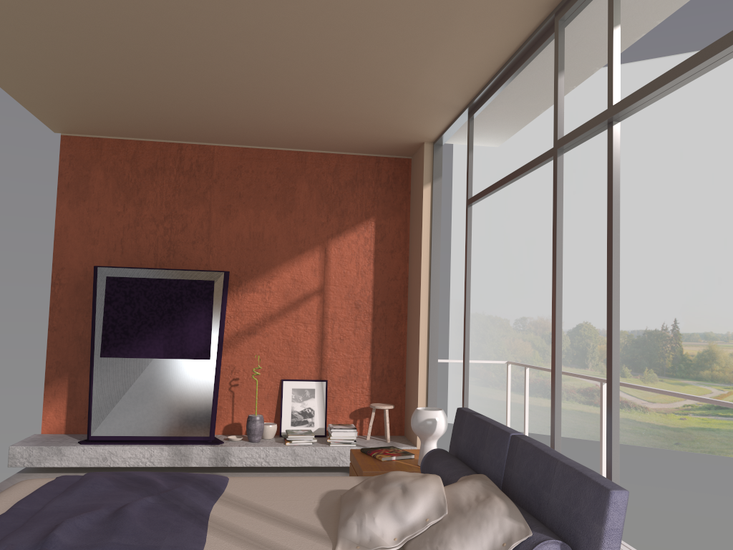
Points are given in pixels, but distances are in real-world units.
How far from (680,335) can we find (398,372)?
54.4ft

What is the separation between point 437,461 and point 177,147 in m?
4.46

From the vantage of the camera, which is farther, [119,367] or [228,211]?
[228,211]

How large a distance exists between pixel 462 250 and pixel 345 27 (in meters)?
20.7

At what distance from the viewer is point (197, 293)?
5878 mm

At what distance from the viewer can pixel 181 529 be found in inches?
98.5

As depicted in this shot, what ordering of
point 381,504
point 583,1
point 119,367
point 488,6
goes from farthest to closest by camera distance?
1. point 119,367
2. point 488,6
3. point 583,1
4. point 381,504

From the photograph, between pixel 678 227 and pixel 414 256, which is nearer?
pixel 414 256

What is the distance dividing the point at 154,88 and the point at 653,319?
1922 cm

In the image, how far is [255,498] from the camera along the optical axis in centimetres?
304

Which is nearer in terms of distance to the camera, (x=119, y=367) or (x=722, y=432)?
(x=119, y=367)

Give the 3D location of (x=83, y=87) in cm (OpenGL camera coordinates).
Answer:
(-219, 145, -491)

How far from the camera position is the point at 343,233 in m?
6.52

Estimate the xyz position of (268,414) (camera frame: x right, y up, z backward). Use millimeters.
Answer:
(-969, -1380, -6294)

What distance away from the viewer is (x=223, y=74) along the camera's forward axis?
456 centimetres

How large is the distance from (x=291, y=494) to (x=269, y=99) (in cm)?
316

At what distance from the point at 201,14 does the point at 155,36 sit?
18.6 inches

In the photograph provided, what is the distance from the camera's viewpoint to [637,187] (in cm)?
2102

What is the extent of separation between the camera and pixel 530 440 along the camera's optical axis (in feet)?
8.62

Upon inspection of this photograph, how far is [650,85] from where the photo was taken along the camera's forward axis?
2548mm

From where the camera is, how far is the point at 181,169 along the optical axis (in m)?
6.33

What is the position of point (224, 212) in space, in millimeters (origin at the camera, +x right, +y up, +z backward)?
(-1424, 628, -6363)

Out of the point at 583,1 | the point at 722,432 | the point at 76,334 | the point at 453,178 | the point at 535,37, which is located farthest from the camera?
the point at 453,178
